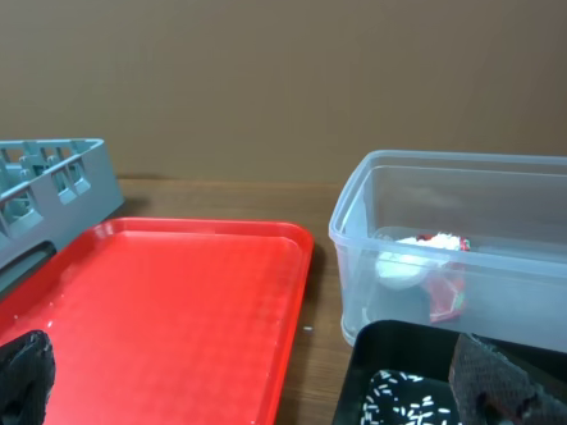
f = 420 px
Query: Along the approach direction, how far must the gripper still advance to reach the black tray at [399, 346]? Round it.
Result: 16 centimetres
Query: how far left or right do the fingers have to go to be in line with the black tray at [399, 346]
Round it.
Result: 11 centimetres right
